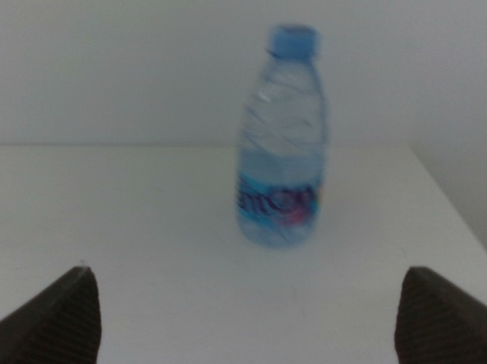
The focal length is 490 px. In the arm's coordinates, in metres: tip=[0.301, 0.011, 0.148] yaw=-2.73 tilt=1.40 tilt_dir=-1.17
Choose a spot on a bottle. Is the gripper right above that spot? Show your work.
Bottle: pixel (283, 134)
Where the gripper would land: below the image
Gap right in the image ~ 0.035 m
Gap up in the image ~ 0.211 m
Image right, in the arm's axes = (cos(yaw), sin(yaw)) = (cos(-2.73), sin(-2.73)) = (-0.916, -0.400)
Image up, in the arm's axes = (-sin(yaw), cos(yaw)) = (0.400, -0.916)
Move = gap right * image right + gap up * image up = 0.035 * (-0.916, -0.400) + 0.211 * (0.400, -0.916) = (0.052, -0.207) m
New position = tip + move = (0.301, 0.011) + (0.052, -0.207) = (0.353, -0.196) m
Distance to move = sqrt(0.052**2 + (-0.207)**2) = 0.213 m
Lined up (within 0.02 m)? 0.213 >= 0.02, so no
